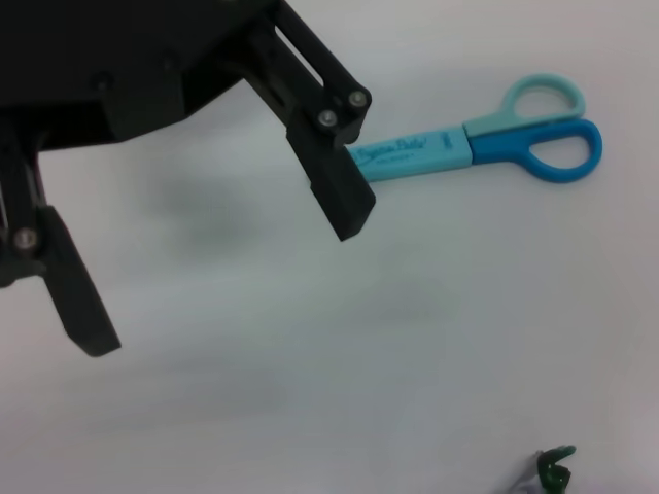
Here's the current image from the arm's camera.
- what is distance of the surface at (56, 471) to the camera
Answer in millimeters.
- I'd say 215 millimeters.
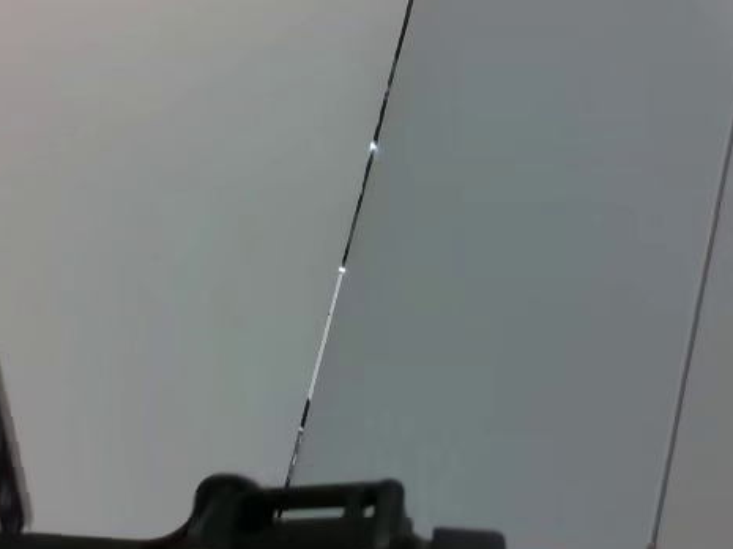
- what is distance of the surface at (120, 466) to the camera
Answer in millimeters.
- I'd say 794 millimeters.
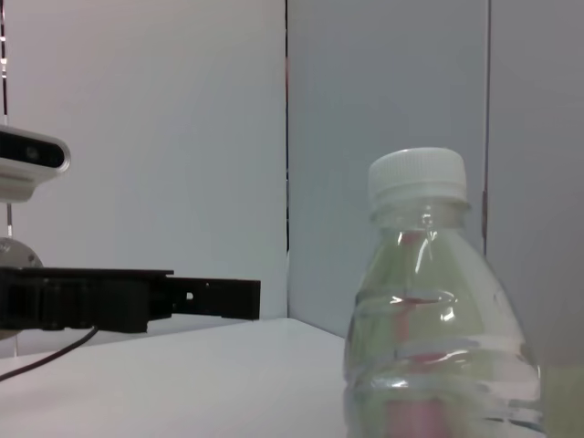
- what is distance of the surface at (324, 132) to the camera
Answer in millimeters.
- I'd say 796 millimeters.
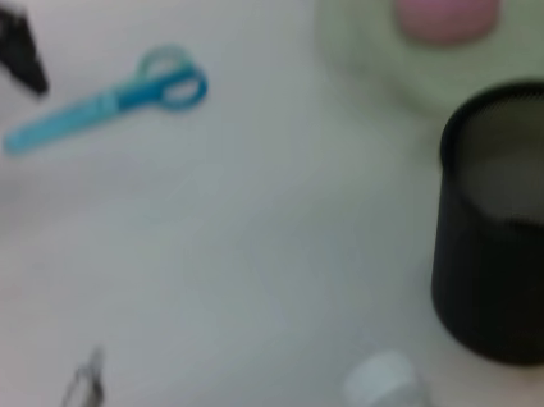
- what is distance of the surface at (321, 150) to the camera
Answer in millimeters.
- I'd say 439 millimeters.
